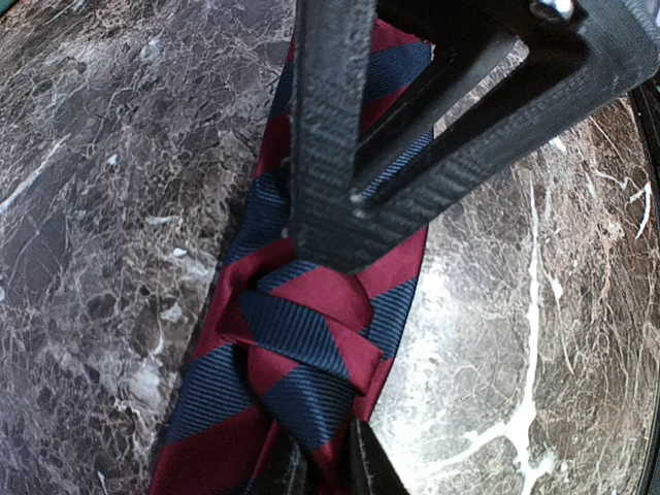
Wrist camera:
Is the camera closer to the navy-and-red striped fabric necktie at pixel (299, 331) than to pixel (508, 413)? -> Yes.
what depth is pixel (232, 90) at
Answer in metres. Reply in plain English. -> Looking through the camera, pixel (232, 90) is about 0.124 metres away.
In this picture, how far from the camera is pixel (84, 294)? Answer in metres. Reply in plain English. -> The range from the camera to pixel (84, 294) is 0.097 metres.
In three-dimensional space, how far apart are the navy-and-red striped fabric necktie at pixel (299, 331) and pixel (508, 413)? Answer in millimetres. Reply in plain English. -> Straight-line distance, the navy-and-red striped fabric necktie at pixel (299, 331) to pixel (508, 413): 88 millimetres.
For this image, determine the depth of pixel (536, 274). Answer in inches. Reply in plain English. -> The z-distance from the camera to pixel (536, 274) is 4.9 inches.
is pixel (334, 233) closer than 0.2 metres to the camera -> Yes.
